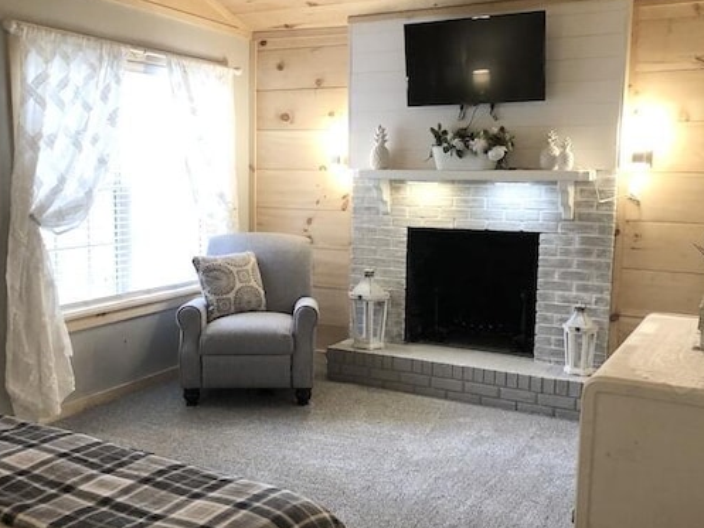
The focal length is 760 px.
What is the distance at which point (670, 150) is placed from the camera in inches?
166

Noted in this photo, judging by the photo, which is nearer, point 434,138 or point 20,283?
point 20,283

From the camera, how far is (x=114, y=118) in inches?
168

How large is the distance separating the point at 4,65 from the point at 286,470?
7.85ft

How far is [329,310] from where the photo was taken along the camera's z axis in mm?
5471

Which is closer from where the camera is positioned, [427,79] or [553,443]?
[553,443]

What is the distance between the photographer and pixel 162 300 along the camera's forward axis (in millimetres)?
4861

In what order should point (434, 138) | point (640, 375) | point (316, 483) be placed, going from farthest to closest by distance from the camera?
point (434, 138) → point (316, 483) → point (640, 375)

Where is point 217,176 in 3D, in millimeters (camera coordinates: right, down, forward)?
(-914, -596, 5219)

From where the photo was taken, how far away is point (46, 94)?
3923 mm

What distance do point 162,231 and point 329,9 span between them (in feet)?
5.87

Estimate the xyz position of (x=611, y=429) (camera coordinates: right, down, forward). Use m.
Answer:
(0.69, 0.44, 2.02)

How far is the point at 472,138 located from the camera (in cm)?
455

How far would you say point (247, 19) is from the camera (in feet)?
17.4

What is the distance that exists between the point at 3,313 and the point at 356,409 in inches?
76.6

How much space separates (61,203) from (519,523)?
9.04ft

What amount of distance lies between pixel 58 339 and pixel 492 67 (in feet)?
9.29

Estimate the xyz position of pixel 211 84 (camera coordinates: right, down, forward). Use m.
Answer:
(-0.93, -1.19, 5.10)

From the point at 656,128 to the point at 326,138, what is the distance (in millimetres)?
2143

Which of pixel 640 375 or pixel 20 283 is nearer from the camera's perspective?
pixel 640 375

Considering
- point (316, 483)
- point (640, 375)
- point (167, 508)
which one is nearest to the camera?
point (167, 508)

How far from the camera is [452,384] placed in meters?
4.57

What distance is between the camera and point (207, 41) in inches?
201
